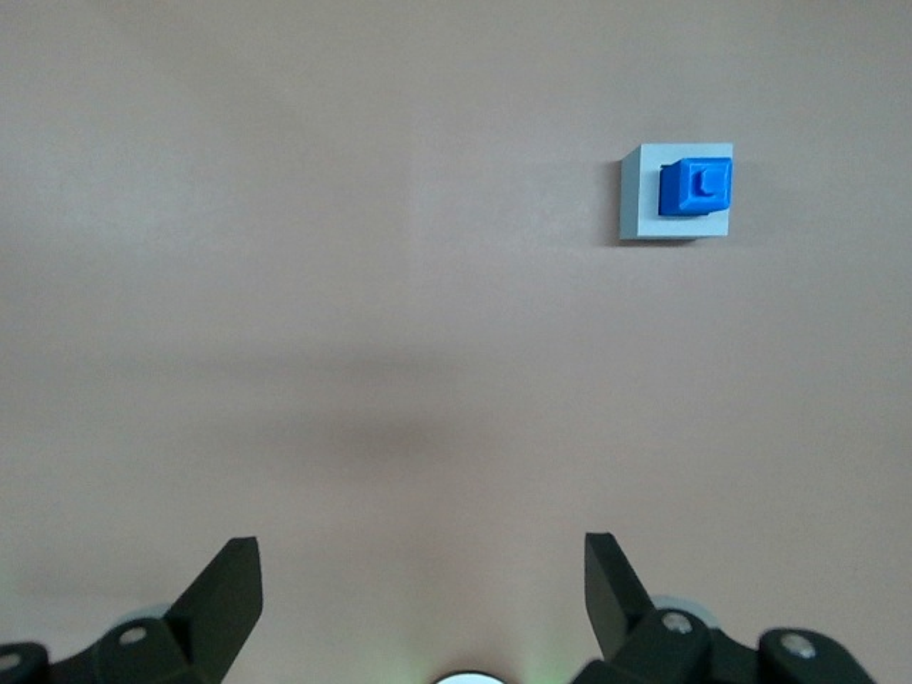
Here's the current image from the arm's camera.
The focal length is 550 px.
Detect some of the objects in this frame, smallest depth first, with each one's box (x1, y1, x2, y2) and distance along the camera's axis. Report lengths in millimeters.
- blue plastic brick: [660, 157, 732, 217]; 503 mm
- light blue block: [620, 142, 734, 239]; 555 mm

